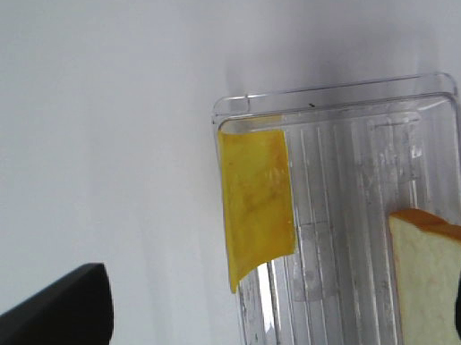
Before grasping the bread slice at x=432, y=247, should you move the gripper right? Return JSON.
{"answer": true}
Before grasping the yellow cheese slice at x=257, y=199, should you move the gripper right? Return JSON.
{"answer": false}
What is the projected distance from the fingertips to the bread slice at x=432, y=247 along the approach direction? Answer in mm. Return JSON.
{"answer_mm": 105}
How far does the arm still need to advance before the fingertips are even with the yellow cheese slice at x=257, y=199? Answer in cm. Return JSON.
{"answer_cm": 14.8}
